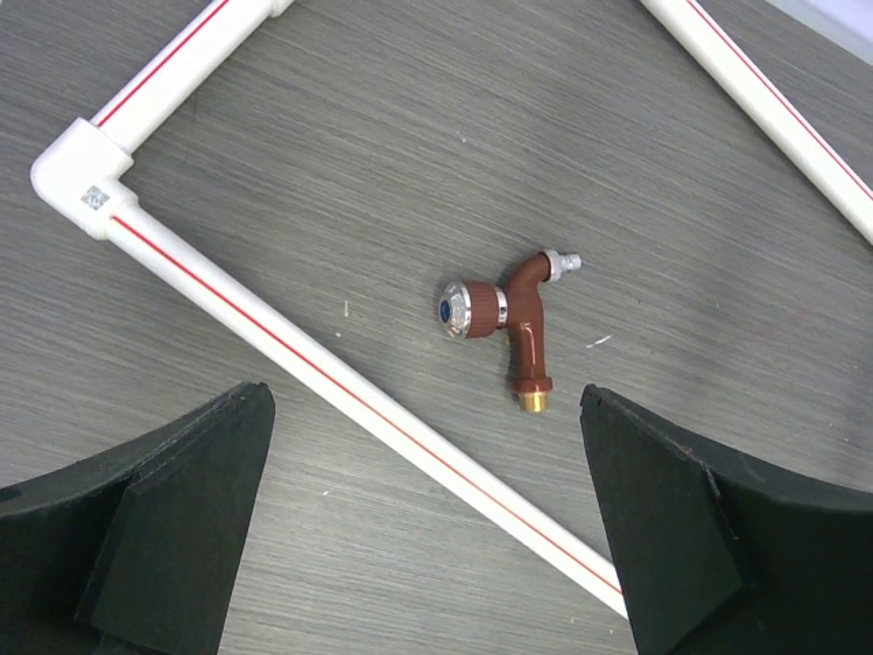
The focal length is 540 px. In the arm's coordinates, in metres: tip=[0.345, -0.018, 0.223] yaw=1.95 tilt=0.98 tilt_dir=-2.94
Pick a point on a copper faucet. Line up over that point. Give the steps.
Copper faucet: at (474, 307)
Going straight down, the gripper lands at: (350, 382)
Gap right in the picture ≈ 0.075 m
Gap up in the picture ≈ 0.047 m
Picture right, in the arm's axes = (cos(yaw), sin(yaw)) = (cos(1.95), sin(1.95)) = (-0.370, 0.929)
Picture up, in the arm's axes = (-sin(yaw), cos(yaw)) = (-0.929, -0.370)
Move = gap right * picture right + gap up * picture up = 0.075 * (-0.370, 0.929) + 0.047 * (-0.929, -0.370) = (-0.071, 0.052) m
Goal = tip + move = (0.345, -0.018) + (-0.071, 0.052) = (0.274, 0.034) m
Length of the move = sqrt((-0.071)^2 + 0.052^2) = 0.088 m
Lined up to begin with (within 0.02 m)? 0.088 >= 0.02, so no
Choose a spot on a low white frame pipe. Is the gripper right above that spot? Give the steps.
Low white frame pipe: at (77, 173)
Going straight down, the gripper lands at: (350, 382)
Gap right in the picture ≈ -0.149 m
Gap up in the picture ≈ 0.112 m
Picture right, in the arm's axes = (cos(yaw), sin(yaw)) = (cos(1.95), sin(1.95)) = (-0.370, 0.929)
Picture up, in the arm's axes = (-sin(yaw), cos(yaw)) = (-0.929, -0.370)
Move = gap right * picture right + gap up * picture up = -0.149 * (-0.370, 0.929) + 0.112 * (-0.929, -0.370) = (-0.049, -0.180) m
Goal = tip + move = (0.345, -0.018) + (-0.049, -0.180) = (0.296, -0.198) m
Length of the move = sqrt((-0.049)^2 + (-0.180)^2) = 0.187 m
Lined up (within 0.02 m)? 0.187 >= 0.02, so no
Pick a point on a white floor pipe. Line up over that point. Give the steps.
White floor pipe: at (686, 21)
Going straight down, the gripper lands at: (350, 382)
Gap right in the picture ≈ 0.249 m
Gap up in the picture ≈ 0.274 m
Picture right, in the arm's axes = (cos(yaw), sin(yaw)) = (cos(1.95), sin(1.95)) = (-0.370, 0.929)
Picture up, in the arm's axes = (-sin(yaw), cos(yaw)) = (-0.929, -0.370)
Move = gap right * picture right + gap up * picture up = 0.249 * (-0.370, 0.929) + 0.274 * (-0.929, -0.370) = (-0.347, 0.130) m
Goal = tip + move = (0.345, -0.018) + (-0.347, 0.130) = (-0.002, 0.112) m
Length of the move = sqrt((-0.347)^2 + 0.130^2) = 0.371 m
Lined up to begin with (within 0.02 m)? 0.371 >= 0.02, so no
